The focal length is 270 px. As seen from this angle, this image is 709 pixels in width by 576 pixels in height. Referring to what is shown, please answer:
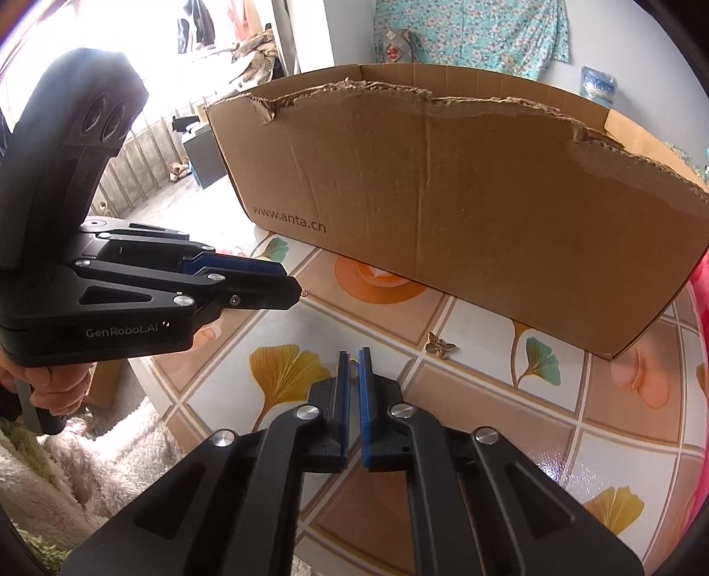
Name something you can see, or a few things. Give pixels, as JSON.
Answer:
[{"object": "small gold ring", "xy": [353, 363]}, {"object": "fluffy rug", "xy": [67, 443]}]

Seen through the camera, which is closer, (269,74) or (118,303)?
(118,303)

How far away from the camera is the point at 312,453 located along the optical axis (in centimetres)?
6.6

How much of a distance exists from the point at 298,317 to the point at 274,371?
0.04 meters

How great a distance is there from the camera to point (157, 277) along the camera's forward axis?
0.08 meters

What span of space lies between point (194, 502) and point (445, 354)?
0.401 feet

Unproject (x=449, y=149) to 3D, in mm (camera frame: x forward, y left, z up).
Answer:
(88, -37, 54)

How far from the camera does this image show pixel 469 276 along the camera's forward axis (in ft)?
0.43

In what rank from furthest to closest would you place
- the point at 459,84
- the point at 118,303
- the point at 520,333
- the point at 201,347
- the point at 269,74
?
the point at 269,74, the point at 459,84, the point at 201,347, the point at 520,333, the point at 118,303

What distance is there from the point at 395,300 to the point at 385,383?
0.213 ft

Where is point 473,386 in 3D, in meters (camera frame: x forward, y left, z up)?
(0.115, -0.059, -0.045)

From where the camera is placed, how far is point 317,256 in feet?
0.61

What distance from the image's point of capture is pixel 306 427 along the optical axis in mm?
73

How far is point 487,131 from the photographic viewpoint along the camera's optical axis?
74 millimetres

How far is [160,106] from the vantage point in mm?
1433

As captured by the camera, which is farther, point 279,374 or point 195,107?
point 195,107

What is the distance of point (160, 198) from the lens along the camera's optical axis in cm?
159.8

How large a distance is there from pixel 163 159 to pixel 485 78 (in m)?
2.48
